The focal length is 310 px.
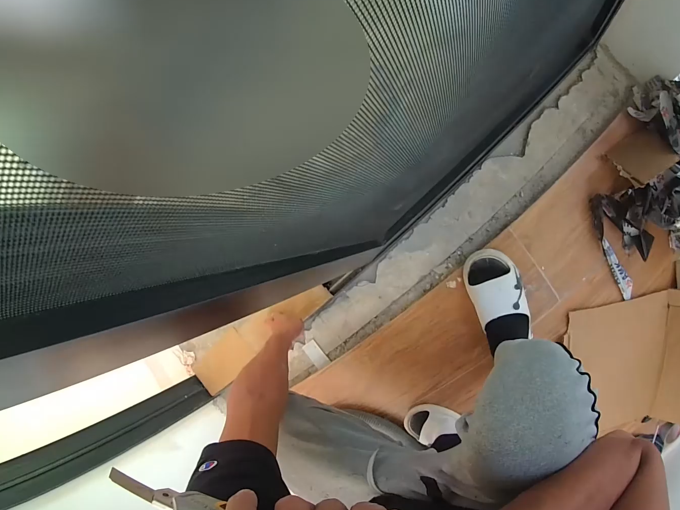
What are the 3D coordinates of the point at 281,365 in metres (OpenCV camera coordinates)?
(-0.101, 0.192, 0.513)

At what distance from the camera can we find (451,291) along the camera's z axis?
0.628 m

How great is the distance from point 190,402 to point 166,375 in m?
0.336

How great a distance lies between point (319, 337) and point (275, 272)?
0.582m

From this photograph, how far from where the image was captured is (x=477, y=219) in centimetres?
62.9

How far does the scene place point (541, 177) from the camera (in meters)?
0.562

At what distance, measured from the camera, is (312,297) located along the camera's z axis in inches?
27.87

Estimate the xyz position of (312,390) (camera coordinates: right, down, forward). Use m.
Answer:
(-0.074, 0.373, 0.803)

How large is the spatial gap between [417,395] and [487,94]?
67.1 cm

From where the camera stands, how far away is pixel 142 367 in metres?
1.076

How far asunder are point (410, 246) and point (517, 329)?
1.002 ft

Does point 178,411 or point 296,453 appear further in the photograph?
point 178,411

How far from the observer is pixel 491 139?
51.4cm

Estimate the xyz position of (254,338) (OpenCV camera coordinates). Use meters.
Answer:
(-0.224, 0.221, 0.783)

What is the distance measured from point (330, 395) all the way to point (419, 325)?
1.052 feet

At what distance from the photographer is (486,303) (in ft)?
1.831

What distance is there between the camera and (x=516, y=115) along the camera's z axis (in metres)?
0.511

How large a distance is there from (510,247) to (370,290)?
339 millimetres

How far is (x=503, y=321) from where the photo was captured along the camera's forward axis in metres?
0.538
